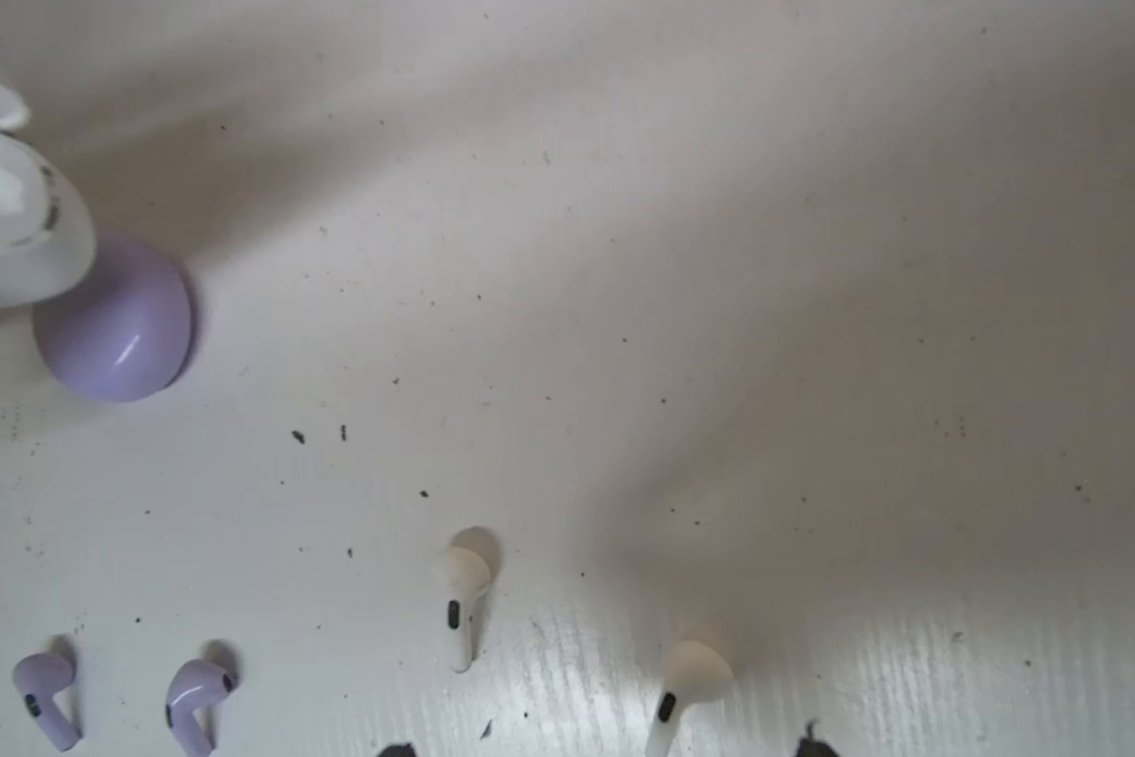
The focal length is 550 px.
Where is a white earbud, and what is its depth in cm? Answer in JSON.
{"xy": [463, 570], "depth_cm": 14.6}
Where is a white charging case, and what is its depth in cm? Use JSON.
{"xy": [15, 236], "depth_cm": 9.6}
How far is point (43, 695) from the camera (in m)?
0.184
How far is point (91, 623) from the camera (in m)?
0.191
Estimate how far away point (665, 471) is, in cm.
14.2
